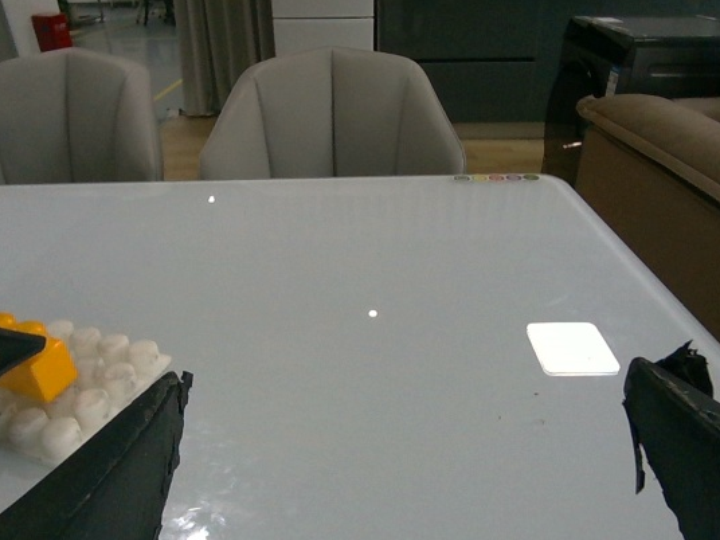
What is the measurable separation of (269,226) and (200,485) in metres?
0.427

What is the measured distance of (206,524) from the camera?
35.8cm

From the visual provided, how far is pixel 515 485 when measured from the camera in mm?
390

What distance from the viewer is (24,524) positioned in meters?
0.064

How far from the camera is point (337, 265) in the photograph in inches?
25.91

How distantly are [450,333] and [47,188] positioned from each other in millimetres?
722

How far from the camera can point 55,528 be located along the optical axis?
0.063m

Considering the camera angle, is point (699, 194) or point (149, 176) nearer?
point (149, 176)

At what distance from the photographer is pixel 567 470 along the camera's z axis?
39.9cm

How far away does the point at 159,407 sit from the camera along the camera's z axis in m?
0.087

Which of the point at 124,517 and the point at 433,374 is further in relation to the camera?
the point at 433,374

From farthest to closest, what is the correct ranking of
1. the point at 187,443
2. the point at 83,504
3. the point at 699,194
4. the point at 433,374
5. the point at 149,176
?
the point at 699,194, the point at 149,176, the point at 433,374, the point at 187,443, the point at 83,504

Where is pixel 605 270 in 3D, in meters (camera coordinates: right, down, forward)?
(0.290, 0.000, 0.644)

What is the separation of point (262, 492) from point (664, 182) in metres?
1.271

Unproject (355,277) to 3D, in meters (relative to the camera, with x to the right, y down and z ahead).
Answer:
(-0.006, 0.008, 0.633)

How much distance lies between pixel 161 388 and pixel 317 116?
3.191 ft

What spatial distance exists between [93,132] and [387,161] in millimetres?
578

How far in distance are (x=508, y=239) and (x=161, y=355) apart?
17.88 inches

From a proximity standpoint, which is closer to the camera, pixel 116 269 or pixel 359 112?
pixel 116 269

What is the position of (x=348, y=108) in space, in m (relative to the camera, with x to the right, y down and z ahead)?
(-0.022, -0.306, 1.003)

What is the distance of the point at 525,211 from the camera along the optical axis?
785 mm

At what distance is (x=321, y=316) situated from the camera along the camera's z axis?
0.565 m

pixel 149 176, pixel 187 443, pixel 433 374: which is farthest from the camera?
pixel 149 176
